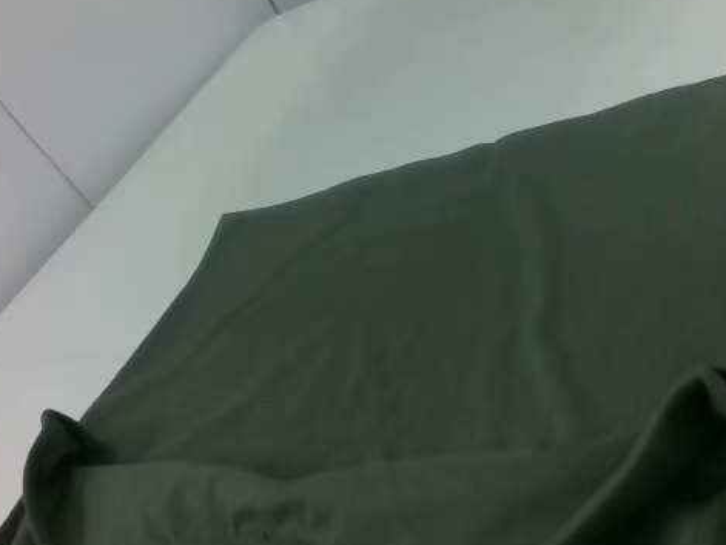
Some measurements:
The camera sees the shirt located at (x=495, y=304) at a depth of 0.482 m.
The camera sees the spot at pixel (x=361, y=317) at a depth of 0.544 m.
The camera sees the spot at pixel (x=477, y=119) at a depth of 0.661 m.
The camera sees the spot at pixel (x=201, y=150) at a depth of 0.956 m.
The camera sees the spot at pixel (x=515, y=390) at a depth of 0.423 m.
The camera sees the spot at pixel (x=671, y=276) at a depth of 0.425 m.
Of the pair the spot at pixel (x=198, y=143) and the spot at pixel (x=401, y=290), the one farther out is the spot at pixel (x=198, y=143).
